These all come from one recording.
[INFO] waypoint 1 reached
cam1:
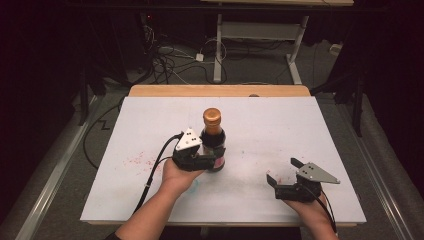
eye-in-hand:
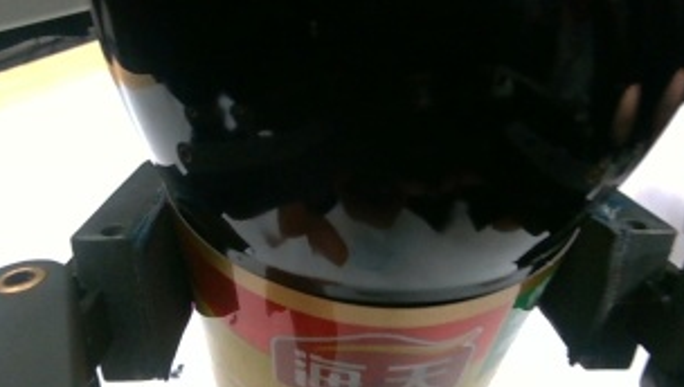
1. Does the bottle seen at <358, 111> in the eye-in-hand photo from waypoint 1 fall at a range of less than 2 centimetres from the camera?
Nope
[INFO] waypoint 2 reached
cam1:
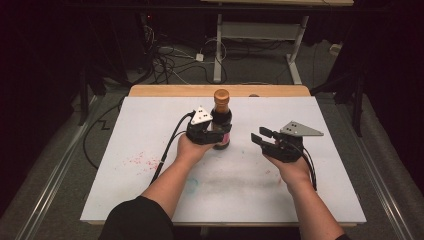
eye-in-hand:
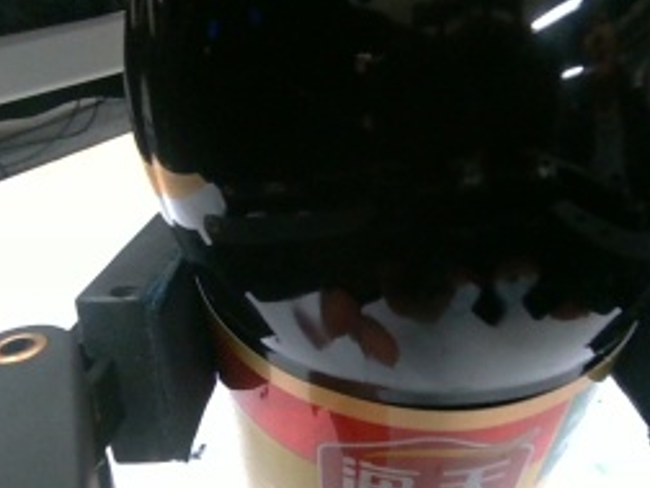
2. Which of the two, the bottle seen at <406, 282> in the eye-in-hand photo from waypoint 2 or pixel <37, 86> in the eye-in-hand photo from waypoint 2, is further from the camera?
Depth comparison of the bottle seen at <406, 282> in the eye-in-hand photo from waypoint 2 and pixel <37, 86> in the eye-in-hand photo from waypoint 2: the farther is pixel <37, 86> in the eye-in-hand photo from waypoint 2.
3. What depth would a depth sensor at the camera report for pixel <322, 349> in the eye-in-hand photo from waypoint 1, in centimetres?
Pixel <322, 349> in the eye-in-hand photo from waypoint 1 is at a depth of 7.0 centimetres.
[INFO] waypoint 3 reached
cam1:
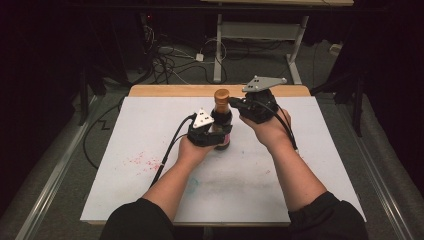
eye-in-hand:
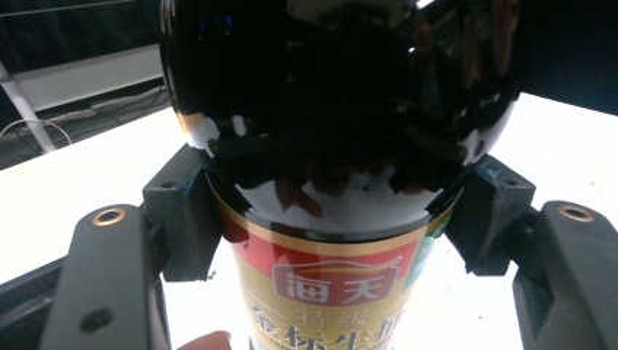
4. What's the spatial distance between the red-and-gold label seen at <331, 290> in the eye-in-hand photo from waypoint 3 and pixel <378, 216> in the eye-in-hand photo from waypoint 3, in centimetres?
Measured in 3D, the distance from the red-and-gold label seen at <331, 290> in the eye-in-hand photo from waypoint 3 to pixel <378, 216> in the eye-in-hand photo from waypoint 3 is 2.5 centimetres.
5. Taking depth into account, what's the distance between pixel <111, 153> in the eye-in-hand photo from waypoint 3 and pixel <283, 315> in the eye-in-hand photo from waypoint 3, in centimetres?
distance from pixel <111, 153> in the eye-in-hand photo from waypoint 3 to pixel <283, 315> in the eye-in-hand photo from waypoint 3 is roughly 29.0 centimetres
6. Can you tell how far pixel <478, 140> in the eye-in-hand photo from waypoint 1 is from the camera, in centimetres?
The distance between the camera and pixel <478, 140> in the eye-in-hand photo from waypoint 1 comes out to 5.1 centimetres.
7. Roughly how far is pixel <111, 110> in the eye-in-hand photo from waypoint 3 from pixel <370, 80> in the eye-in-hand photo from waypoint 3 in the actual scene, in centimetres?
A straight line from pixel <111, 110> in the eye-in-hand photo from waypoint 3 to pixel <370, 80> in the eye-in-hand photo from waypoint 3 would be 208.3 centimetres long.
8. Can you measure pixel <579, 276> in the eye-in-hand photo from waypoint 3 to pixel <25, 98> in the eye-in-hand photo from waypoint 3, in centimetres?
Taking depth into account, pixel <579, 276> in the eye-in-hand photo from waypoint 3 and pixel <25, 98> in the eye-in-hand photo from waypoint 3 are 183.3 centimetres apart.
